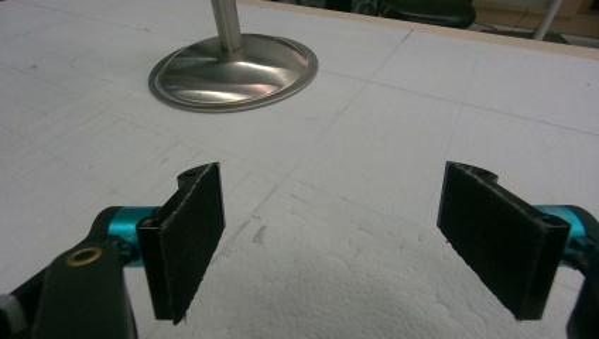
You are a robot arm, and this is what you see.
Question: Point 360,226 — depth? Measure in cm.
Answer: 14.8cm

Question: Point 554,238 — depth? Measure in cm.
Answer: 6.2cm

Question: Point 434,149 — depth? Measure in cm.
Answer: 18.7cm

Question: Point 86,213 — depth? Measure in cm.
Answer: 15.9cm

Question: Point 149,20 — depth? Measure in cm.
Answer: 38.4cm

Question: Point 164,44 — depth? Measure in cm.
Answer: 32.3cm

